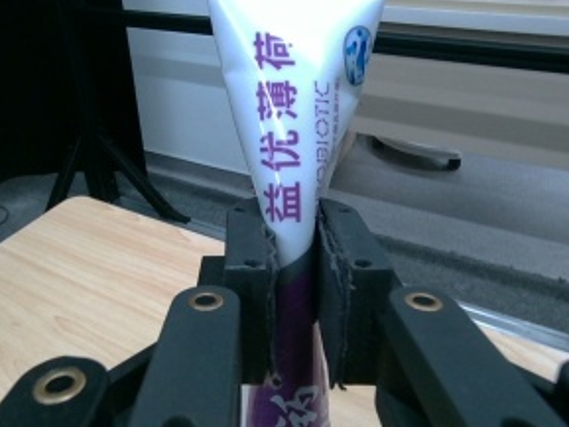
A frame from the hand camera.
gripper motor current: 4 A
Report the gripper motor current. 4 A
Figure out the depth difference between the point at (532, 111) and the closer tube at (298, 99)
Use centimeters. 111.1
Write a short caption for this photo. Black gripper holding a white and purple tube
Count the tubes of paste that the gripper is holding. The gripper is holding one tube.
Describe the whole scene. A black robotic gripper holds a white and purple tube with purple Chinese characters printed on it. Below is a light wood-grain tabletop, and behind it are a grey floor, a dark stand with splayed legs and a horizontal black bar.
